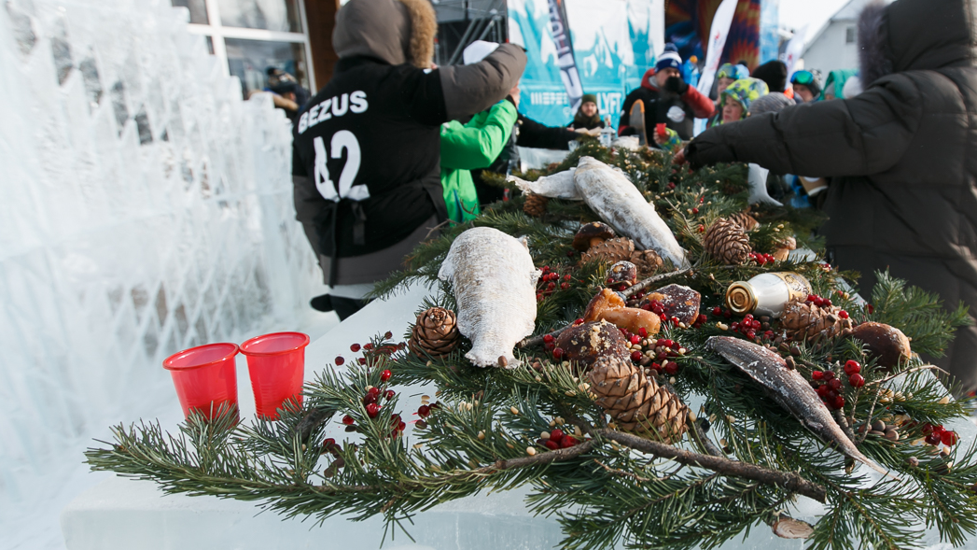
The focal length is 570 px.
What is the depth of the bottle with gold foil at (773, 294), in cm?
88.1
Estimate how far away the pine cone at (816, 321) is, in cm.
83.8
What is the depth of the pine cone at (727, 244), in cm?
104.5
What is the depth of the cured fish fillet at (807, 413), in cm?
66.9
